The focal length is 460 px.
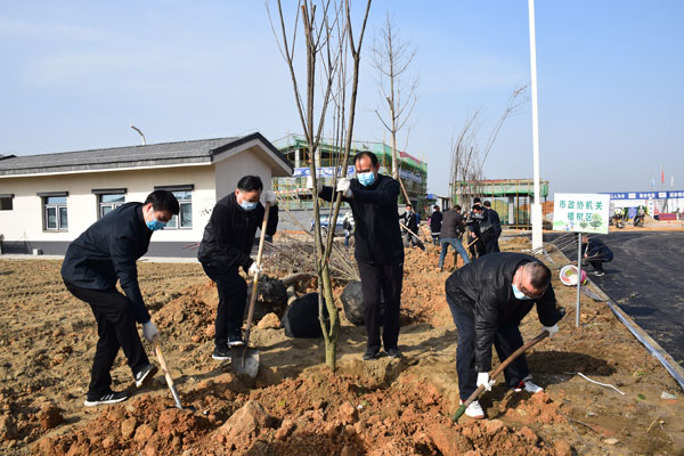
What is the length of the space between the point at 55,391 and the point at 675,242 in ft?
70.0

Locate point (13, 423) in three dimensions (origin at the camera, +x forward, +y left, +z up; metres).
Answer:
(2.99, 2.15, -1.28)

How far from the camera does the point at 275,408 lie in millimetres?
3215

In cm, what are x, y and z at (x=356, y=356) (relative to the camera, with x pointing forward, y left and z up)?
(399, -12, -112)

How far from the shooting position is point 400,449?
2408 millimetres

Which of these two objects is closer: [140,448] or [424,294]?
[140,448]

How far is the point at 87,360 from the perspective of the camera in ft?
14.1

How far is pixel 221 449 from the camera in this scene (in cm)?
251

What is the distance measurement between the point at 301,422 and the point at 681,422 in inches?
98.3

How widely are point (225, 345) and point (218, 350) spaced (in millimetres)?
77

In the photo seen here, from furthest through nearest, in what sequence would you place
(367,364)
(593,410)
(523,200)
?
(523,200)
(367,364)
(593,410)

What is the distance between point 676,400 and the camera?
10.9 ft

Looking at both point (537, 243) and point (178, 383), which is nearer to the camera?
point (178, 383)

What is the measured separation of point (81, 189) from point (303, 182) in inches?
493

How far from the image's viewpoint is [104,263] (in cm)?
343

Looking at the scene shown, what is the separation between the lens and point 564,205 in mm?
5809

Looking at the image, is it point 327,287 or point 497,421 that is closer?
point 497,421

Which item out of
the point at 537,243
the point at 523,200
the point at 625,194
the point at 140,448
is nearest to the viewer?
the point at 140,448

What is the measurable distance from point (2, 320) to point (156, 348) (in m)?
3.71

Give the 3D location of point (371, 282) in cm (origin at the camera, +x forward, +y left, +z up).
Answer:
(384, -24, -45)

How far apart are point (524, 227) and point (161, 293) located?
2863 centimetres

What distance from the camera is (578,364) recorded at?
12.9 feet

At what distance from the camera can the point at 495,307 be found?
299 cm
